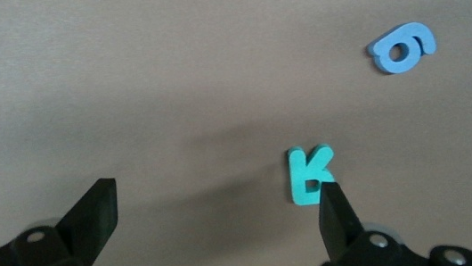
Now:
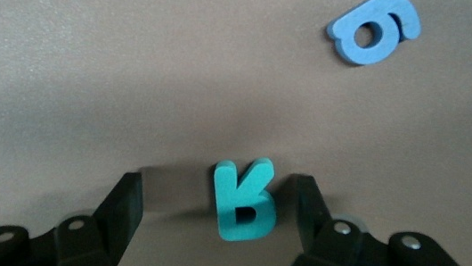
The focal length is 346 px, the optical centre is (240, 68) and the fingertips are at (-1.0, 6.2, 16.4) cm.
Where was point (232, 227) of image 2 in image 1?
[303, 194]
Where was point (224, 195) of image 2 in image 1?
[296, 172]
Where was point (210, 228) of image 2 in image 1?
[284, 197]
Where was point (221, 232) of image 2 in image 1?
[294, 198]
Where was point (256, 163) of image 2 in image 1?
[320, 147]
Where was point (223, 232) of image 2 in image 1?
[296, 198]
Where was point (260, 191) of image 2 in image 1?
[323, 168]
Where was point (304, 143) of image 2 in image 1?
[353, 132]
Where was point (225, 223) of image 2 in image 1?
[297, 192]
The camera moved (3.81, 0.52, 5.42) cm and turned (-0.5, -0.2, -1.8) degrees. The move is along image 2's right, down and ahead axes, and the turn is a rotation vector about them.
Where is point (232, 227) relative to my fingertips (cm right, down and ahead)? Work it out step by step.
Same point in image 1: (303, 194)
Lens distortion: small
Without the rotation = (303, 194) rotated by (0.5, 0.2, 1.8) degrees = (300, 193)
Parallax in x = 300 − 232 = 68 px
Pixels from centre = 300 − 240 = 60 px
Depth = (focal length × move right − pixels from centre × move ahead) ÷ parallax = (346 × 3.81 − 60 × 5.42) ÷ 68 = (1318.26 − 325.2) ÷ 68 = 993.06 ÷ 68 = 14.6 cm
Right of the camera = (x − centre x) × depth ÷ focal length = (232 − 240) × 14.6 ÷ 346 = -0.3 cm
Down from the camera = (y − centre y) × depth ÷ focal length = (227 − 68) × 14.6 ÷ 346 = 6.7 cm
From the fingertips = (right, down, depth) − fingertips = (-0.3, 6.7, 14.6) − (-1.0, 6.2, 16.4) = (0.7, 0.5, -1.8) cm
Between the fingers? yes
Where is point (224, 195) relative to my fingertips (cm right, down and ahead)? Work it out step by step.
Same point in image 1: (296, 172)
Lens distortion: small
Without the rotation = (296, 172) rotated by (0.5, 0.2, 1.8) degrees = (294, 170)
Parallax in x = 294 − 224 = 70 px
Pixels from centre = 294 − 240 = 54 px
Depth = (focal length × move right − pixels from centre × move ahead) ÷ parallax = (346 × 3.81 − 54 × 5.42) ÷ 70 = (1318.26 − 292.68) ÷ 70 = 1025.58 ÷ 70 = 14.7 cm
Right of the camera = (x − centre x) × depth ÷ focal length = (224 − 240) × 14.7 ÷ 346 = -0.7 cm
Down from the camera = (y − centre y) × depth ÷ focal length = (195 − 68) × 14.7 ÷ 346 = 5.4 cm
From the fingertips = (right, down, depth) − fingertips = (-0.7, 5.4, 14.7) − (-1.0, 6.2, 16.4) = (0.3, -0.8, -1.7) cm
Between the fingers? yes
